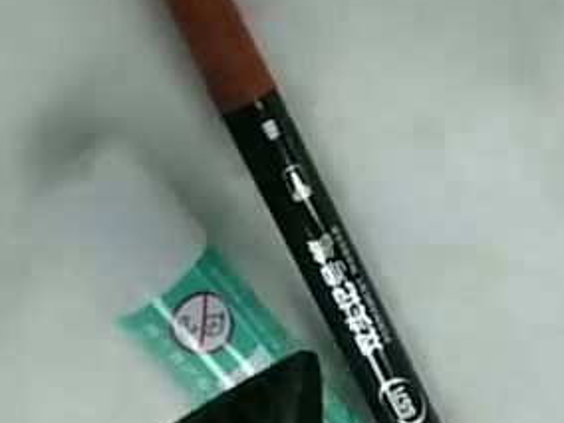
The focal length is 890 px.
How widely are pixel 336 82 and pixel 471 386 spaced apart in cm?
6.8

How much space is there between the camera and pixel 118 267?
13.9 cm

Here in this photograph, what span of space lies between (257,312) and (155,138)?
3.4 centimetres

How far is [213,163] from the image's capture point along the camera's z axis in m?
0.154

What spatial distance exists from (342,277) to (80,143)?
0.049 metres

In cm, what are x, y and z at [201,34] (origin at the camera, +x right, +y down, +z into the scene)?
(-1.2, -2.7, 14.2)

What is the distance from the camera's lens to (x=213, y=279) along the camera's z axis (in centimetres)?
14.5

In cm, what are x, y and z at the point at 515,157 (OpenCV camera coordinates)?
(4.3, -1.0, 16.2)

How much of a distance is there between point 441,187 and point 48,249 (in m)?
0.069

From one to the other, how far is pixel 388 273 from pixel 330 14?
0.049 m

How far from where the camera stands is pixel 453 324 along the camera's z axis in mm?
172

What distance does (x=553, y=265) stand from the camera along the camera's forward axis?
171 mm

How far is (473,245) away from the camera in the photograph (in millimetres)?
167

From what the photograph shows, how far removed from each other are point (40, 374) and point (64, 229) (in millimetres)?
33

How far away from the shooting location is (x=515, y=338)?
17.5 cm

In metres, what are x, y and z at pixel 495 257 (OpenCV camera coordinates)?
(0.041, 0.009, 0.169)

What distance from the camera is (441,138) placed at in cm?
15.9

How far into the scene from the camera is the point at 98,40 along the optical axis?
14.6 centimetres
